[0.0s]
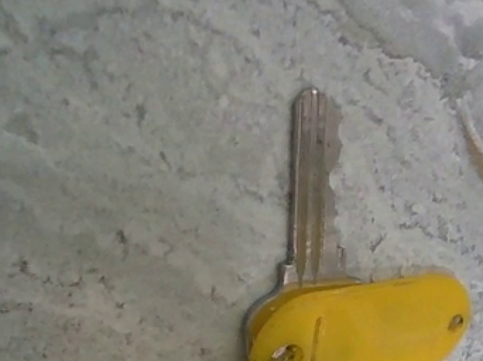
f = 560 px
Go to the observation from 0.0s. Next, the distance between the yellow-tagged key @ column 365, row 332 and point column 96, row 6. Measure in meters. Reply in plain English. Estimated: 0.068m.
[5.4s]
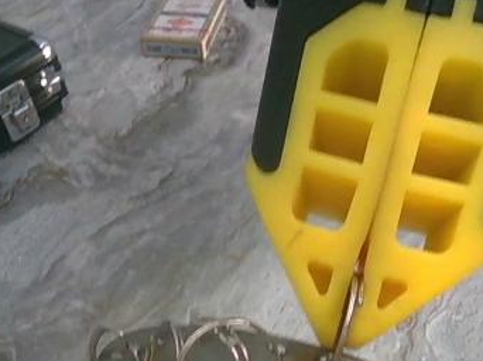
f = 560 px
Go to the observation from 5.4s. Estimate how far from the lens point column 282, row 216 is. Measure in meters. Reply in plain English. About 0.105m from the camera.
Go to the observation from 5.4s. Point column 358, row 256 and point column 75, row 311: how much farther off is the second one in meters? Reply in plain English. 0.218m behind.
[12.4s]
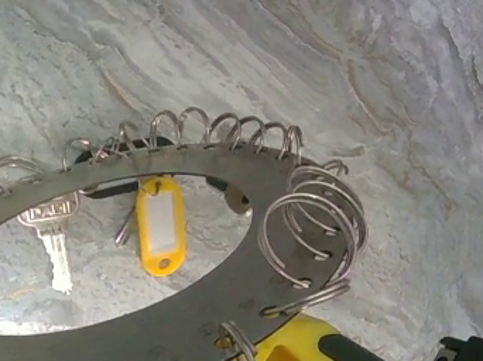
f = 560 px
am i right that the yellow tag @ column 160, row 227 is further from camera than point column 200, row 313 Yes
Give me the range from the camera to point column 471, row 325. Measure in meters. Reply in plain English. I'd estimate 0.414m.
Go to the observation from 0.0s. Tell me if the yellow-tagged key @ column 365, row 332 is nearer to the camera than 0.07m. No
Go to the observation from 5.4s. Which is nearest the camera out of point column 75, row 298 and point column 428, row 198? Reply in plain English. The nearer one is point column 428, row 198.
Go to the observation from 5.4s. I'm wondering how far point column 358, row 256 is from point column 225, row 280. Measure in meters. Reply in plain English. ~0.235m
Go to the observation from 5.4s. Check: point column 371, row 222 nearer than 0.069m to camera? No
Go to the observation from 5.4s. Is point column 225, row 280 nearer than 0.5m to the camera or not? Yes
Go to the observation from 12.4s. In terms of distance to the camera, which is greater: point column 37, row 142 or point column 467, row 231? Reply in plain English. Point column 467, row 231 is farther.
